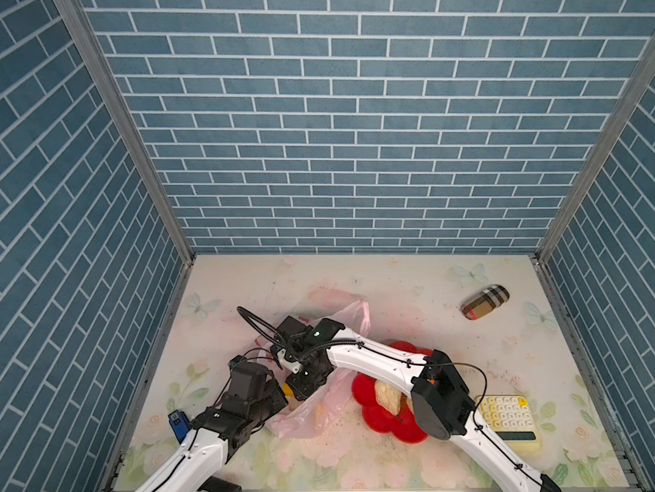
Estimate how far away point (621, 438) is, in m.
0.910
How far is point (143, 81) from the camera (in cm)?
85.1
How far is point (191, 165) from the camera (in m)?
1.015
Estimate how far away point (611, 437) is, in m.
0.883
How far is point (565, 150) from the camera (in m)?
0.988
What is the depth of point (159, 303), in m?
1.108
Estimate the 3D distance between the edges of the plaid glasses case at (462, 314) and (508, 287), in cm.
17.3
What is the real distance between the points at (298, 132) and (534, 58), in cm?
56.1
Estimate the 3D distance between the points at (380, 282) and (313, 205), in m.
0.312
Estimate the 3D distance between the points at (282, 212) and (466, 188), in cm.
54.7
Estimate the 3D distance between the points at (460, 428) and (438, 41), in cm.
77.3
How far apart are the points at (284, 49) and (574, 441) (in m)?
1.094
